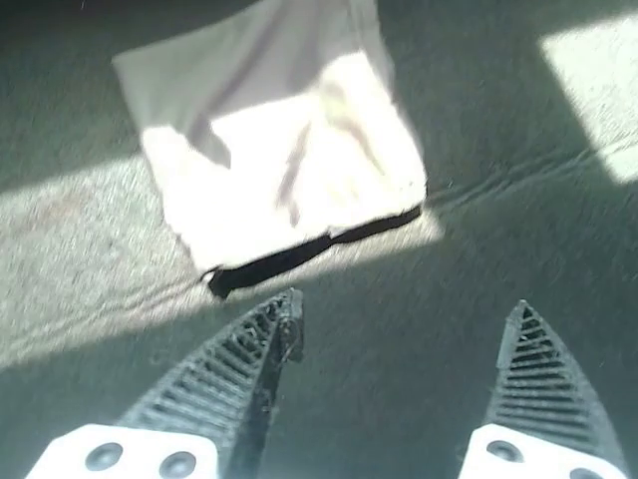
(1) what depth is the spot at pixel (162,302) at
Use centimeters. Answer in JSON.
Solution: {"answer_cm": 30}
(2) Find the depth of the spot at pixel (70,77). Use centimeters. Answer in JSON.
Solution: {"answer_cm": 32}
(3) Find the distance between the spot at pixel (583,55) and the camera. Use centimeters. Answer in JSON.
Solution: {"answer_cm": 35}
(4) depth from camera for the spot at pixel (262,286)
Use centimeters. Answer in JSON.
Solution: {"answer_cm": 31}
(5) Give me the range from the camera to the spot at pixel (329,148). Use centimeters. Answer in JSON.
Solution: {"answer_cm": 33}
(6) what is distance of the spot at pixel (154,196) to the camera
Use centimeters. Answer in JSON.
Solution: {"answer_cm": 31}
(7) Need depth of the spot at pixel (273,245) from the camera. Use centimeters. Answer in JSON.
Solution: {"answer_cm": 31}
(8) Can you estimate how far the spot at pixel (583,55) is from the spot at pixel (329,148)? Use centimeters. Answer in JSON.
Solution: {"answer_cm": 21}
